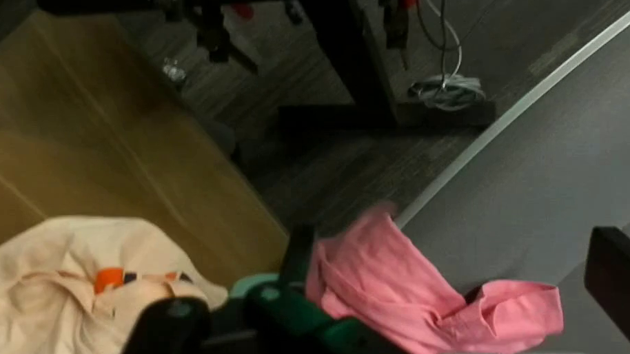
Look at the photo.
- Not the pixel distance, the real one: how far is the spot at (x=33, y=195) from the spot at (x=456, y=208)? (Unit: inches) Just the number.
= 17.3
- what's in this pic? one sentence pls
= A gripper's view of a pink cloth and a cream cloth with orange and dark markings, with a brown panel, a grey surface, and a dark floor with a black stand and a bundled cable behind.
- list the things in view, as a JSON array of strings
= ["pink cloth", "cream cloth with orange and dark markings", "brown panel", "grey surface with a light edge", "black metal stand", "bundled cable", "dark floor", "dark gripper parts"]
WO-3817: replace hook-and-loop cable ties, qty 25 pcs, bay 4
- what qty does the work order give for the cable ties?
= 25 pcs
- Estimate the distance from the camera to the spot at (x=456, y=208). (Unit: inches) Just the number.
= 13.6
